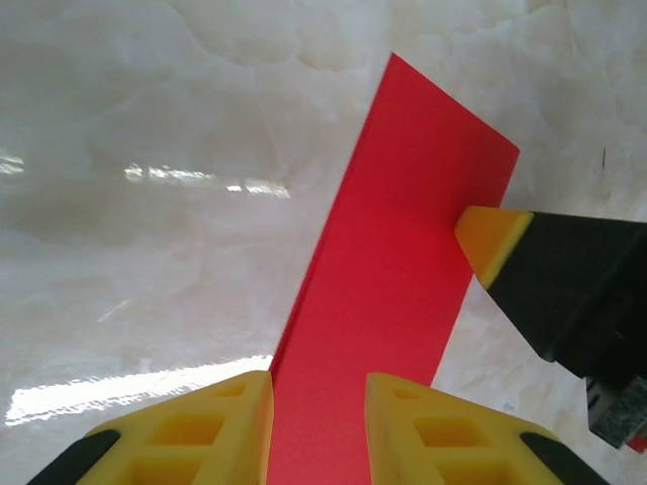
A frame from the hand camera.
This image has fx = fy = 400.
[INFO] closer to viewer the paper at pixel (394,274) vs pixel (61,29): Pixel (61,29).
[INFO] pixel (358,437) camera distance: 19.8 centimeters.
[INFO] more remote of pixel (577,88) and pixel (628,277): Pixel (577,88).
